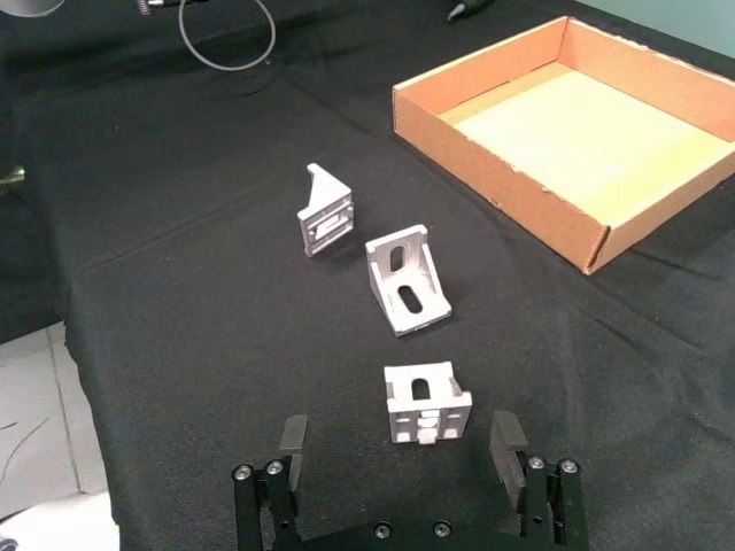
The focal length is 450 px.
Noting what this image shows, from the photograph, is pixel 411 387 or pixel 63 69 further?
pixel 63 69

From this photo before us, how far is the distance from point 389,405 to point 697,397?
163 mm

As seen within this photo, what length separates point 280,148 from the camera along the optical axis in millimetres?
377

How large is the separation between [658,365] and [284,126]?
330 millimetres

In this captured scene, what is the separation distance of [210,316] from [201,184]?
0.424 feet

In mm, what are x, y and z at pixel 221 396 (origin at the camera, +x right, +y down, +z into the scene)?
(-78, 64, 241)

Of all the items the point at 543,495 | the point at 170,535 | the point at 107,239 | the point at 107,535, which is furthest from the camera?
the point at 107,535

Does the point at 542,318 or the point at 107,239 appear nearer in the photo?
the point at 542,318

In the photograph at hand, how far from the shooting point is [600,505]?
0.199 metres

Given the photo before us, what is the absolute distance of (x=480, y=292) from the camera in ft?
0.901

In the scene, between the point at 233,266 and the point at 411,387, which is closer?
the point at 411,387

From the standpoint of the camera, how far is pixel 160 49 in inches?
19.85

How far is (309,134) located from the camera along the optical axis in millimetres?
386

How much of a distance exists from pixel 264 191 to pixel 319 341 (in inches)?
5.60

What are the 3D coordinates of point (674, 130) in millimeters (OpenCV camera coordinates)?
(251, -119, 365)

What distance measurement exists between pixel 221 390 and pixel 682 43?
1.783 ft

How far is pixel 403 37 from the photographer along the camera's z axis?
0.493 m

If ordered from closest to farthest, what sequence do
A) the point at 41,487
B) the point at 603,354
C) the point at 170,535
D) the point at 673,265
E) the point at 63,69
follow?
1. the point at 170,535
2. the point at 603,354
3. the point at 673,265
4. the point at 63,69
5. the point at 41,487

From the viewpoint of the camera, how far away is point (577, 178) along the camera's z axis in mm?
334

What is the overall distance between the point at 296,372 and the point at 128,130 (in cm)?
30.2

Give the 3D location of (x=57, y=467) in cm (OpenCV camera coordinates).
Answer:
(-68.0, 42.2, 98.7)

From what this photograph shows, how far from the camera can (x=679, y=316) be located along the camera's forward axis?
0.257 meters

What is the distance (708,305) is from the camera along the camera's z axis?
0.855 ft
